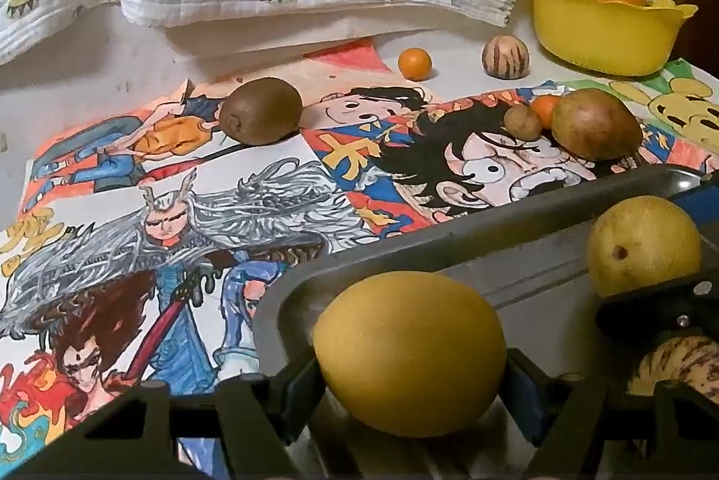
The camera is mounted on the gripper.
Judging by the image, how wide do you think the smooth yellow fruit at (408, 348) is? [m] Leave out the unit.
0.055

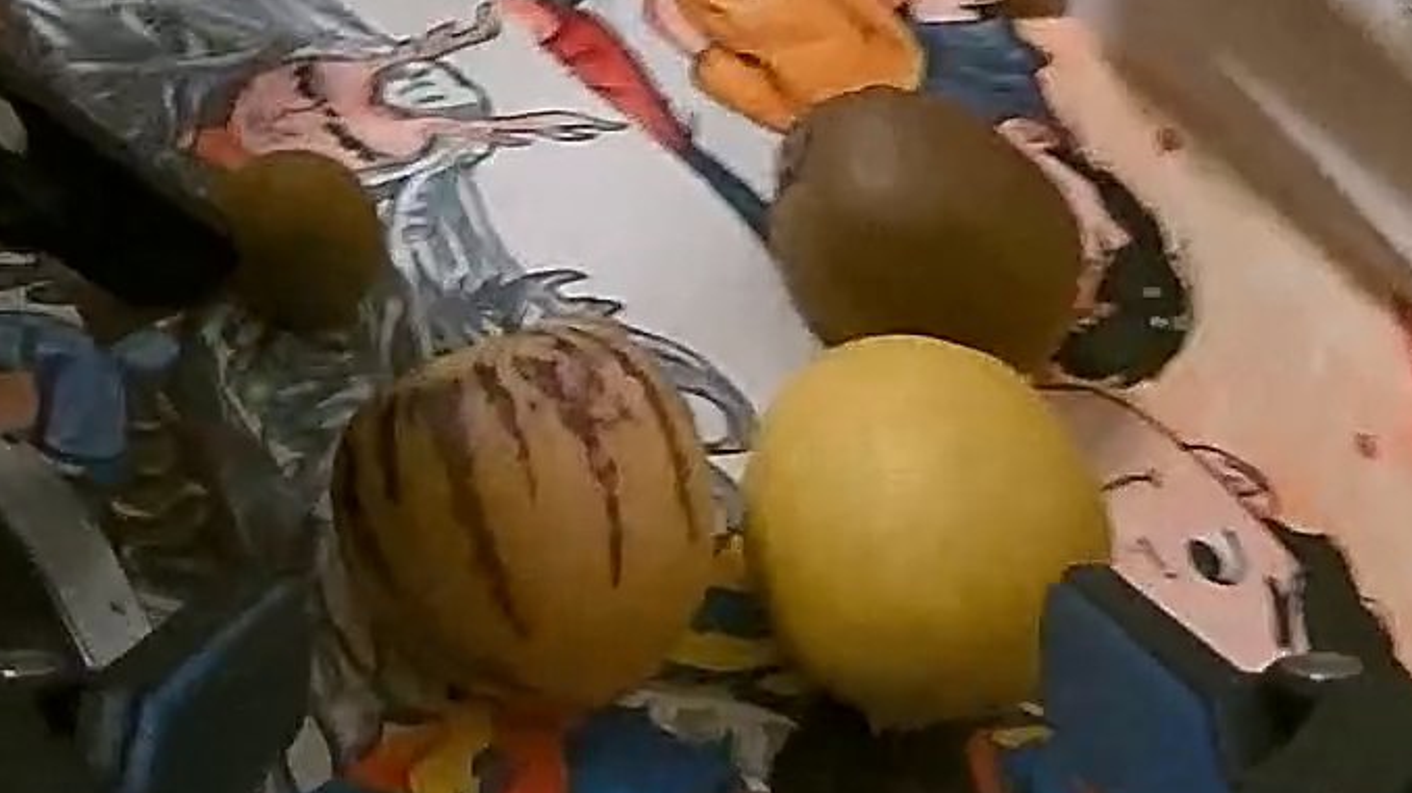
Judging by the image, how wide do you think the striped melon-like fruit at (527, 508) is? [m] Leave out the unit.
0.048

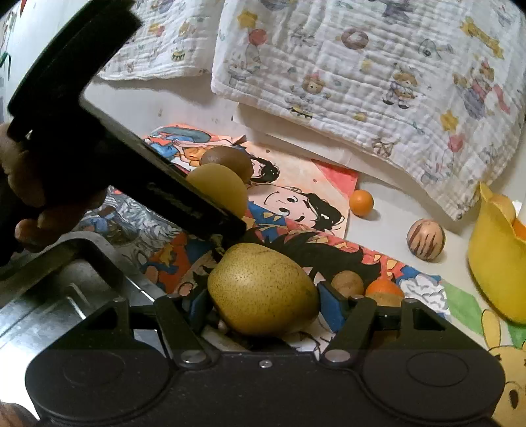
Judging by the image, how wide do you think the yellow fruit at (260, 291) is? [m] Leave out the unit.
0.057

